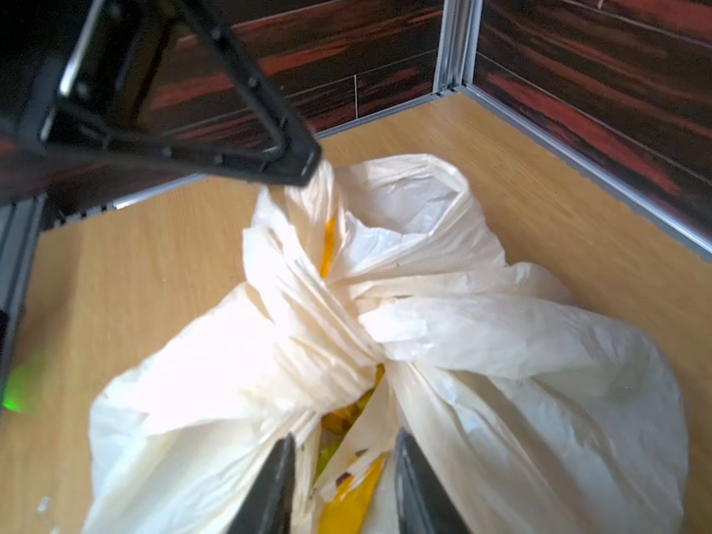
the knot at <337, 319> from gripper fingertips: 0.039 m
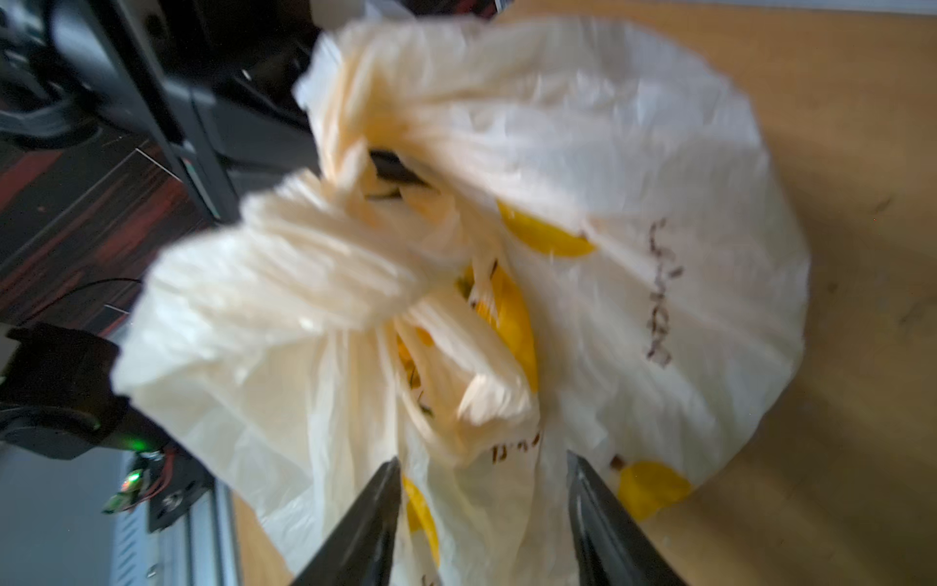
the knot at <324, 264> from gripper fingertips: 0.070 m
